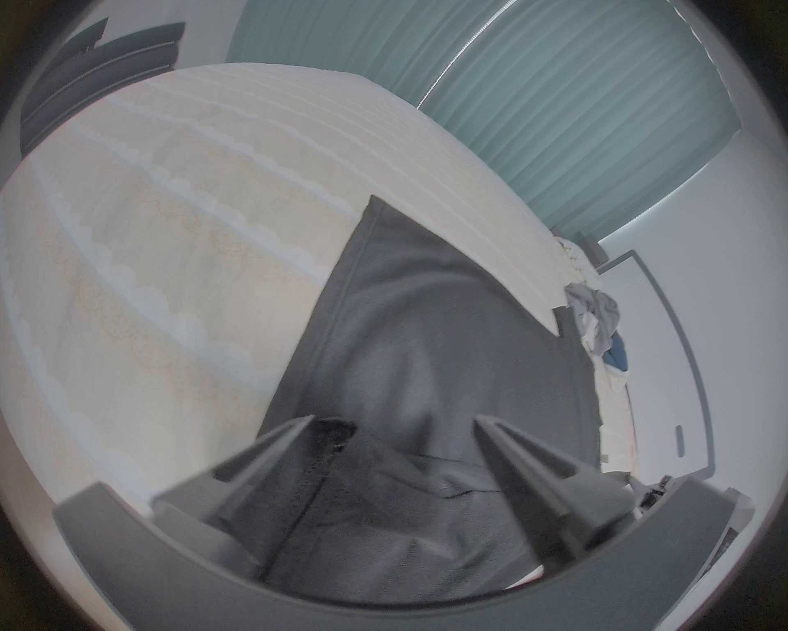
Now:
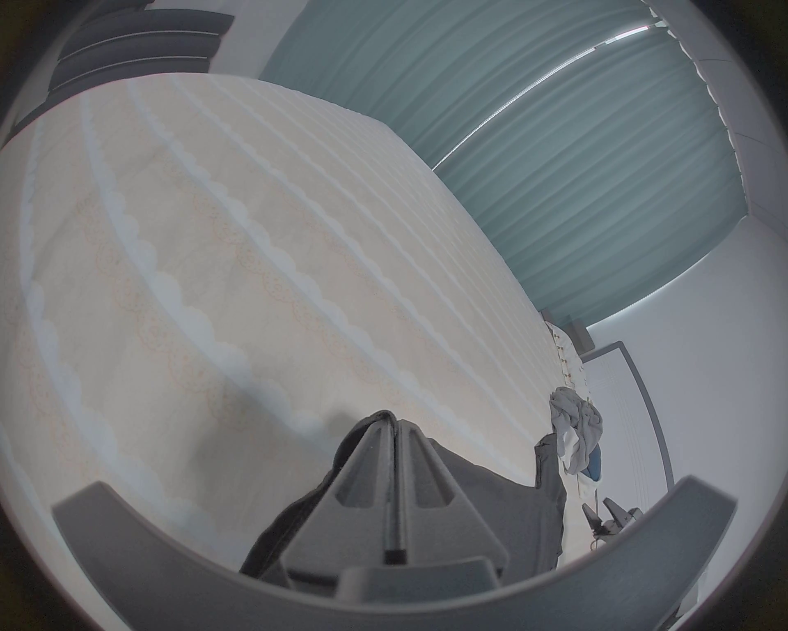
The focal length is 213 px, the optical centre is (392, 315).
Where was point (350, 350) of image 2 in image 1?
[385, 191]
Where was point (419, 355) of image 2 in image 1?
[433, 206]
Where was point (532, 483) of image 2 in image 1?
[555, 332]
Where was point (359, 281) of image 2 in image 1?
[380, 163]
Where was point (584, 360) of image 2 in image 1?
[600, 271]
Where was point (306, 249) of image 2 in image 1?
[342, 145]
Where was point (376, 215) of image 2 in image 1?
[380, 133]
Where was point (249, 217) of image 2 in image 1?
[301, 130]
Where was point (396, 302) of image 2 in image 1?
[409, 177]
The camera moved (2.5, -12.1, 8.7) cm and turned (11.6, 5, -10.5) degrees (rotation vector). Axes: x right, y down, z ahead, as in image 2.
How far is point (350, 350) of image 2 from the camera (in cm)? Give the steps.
Match in image 1: (385, 191)
Lens distortion: too large to triangulate
Depth ≈ 15.7 cm
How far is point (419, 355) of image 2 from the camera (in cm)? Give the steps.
Match in image 1: (433, 206)
Lens distortion: too large to triangulate
Depth ≈ 20.9 cm
